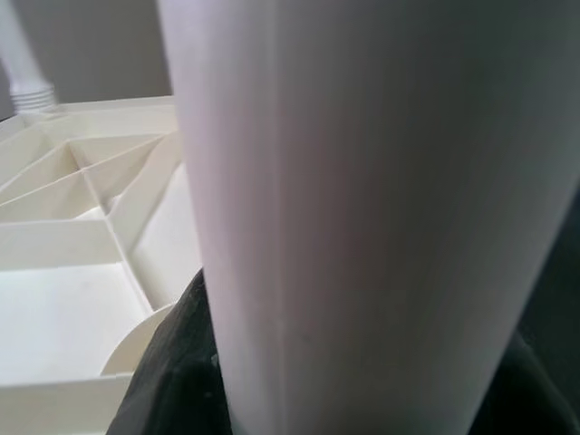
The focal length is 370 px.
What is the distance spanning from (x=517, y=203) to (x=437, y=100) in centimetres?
2.1

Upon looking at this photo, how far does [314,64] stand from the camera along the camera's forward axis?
0.04m

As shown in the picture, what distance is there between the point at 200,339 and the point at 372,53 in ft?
0.17

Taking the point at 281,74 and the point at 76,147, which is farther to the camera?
the point at 76,147

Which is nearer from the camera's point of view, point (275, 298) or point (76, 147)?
point (275, 298)

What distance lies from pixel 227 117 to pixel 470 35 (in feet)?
0.10

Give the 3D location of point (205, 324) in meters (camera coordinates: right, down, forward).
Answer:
(-0.015, 0.019, 0.064)

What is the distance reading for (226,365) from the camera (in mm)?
64

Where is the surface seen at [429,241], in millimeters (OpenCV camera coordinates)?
(19, 4, 50)

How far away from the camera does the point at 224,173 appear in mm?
54

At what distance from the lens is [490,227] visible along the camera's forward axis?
0.169 ft

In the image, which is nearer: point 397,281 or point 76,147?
point 397,281

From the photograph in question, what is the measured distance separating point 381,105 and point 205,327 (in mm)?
46

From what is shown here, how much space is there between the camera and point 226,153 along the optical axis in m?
0.05

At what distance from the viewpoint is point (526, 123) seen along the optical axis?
0.04 meters

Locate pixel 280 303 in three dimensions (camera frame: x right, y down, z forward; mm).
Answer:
(-2, 14, 57)

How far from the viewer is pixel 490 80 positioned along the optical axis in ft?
0.14

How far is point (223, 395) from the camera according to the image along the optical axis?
0.205ft

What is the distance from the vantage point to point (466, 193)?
0.05 metres

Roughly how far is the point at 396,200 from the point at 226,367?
4.1cm
